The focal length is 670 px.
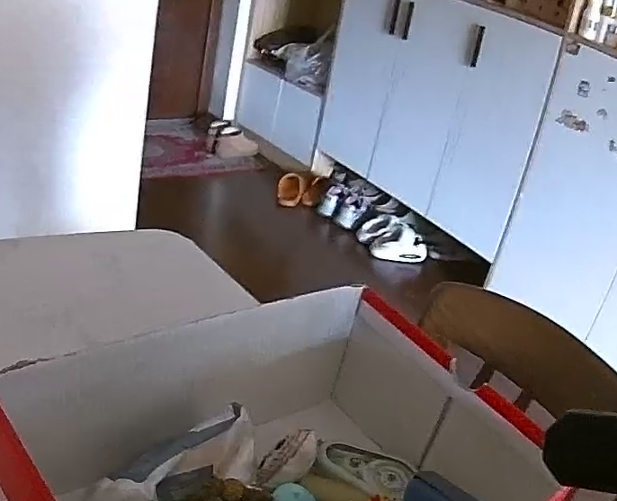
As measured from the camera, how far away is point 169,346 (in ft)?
1.287

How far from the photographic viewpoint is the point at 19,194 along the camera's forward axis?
1.329m

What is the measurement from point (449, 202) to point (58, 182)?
138.0 cm

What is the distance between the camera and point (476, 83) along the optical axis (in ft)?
7.003

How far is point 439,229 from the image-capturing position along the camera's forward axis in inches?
97.88

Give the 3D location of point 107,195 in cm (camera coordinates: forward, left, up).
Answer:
(147.0, 44.9, 12.8)

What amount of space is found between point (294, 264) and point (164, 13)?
56.93 inches

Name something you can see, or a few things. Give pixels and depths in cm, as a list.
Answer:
- open red-and-white box (31, 481): 27.3 cm

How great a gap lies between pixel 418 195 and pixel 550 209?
562mm

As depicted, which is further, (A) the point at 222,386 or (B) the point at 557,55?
(B) the point at 557,55

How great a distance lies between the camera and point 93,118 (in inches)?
53.40

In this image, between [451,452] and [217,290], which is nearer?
[451,452]

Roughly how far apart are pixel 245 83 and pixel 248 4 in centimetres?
37.9

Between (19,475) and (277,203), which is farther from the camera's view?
(277,203)

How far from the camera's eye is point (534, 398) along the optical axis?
0.667m

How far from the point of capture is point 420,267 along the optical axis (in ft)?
8.138

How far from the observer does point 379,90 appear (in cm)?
248.8

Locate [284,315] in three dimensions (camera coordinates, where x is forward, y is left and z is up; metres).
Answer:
(0.447, 0.016, -0.043)
